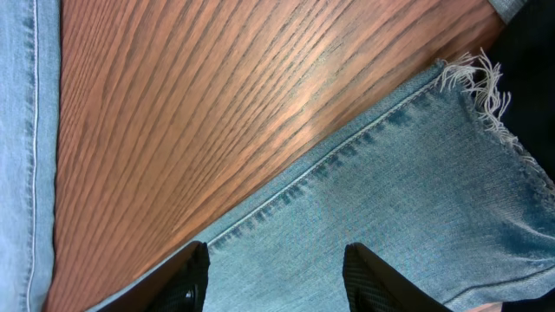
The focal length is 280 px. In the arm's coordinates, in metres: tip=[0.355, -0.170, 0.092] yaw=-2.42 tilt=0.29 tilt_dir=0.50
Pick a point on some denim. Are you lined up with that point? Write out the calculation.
Denim: at (29, 17)
Where the gripper would land: (319, 156)
Offset right in the picture ≈ -0.232 m
Offset up in the picture ≈ 0.089 m
Picture right, in the arm's axes = (cos(yaw), sin(yaw)) = (cos(-2.42), sin(-2.42)) = (-0.751, -0.661)
Picture up, in the arm's axes = (-sin(yaw), cos(yaw)) = (0.661, -0.751)
Move = offset right × picture right + offset up × picture up = -0.232 × (-0.751, -0.661) + 0.089 × (0.661, -0.751) = (0.233, 0.087) m
Goal = tip + move = (0.355, -0.170) + (0.233, 0.087) = (0.588, -0.083) m
Length of the move = √(0.233² + 0.087²) = 0.249 m
Lined up (within 0.02 m)? 0.249 ≥ 0.02, so no
